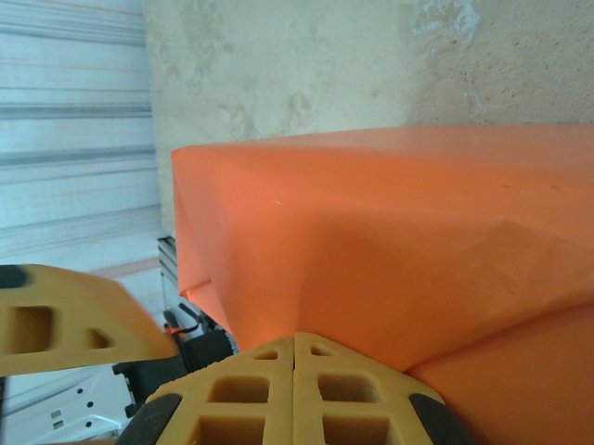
Input: Work out how far the point at (181,209) is from the camera's viewpoint.
Output: 14.5 cm
Input: the depth at the point at (230,377)?
Output: 7.2 cm
Input: Tell me how far into the scene the point at (98,197) sits, measured from the camera.
Output: 64.0 cm
Input: What distance separates the point at (262,31) from the camera?
Output: 33.2 cm
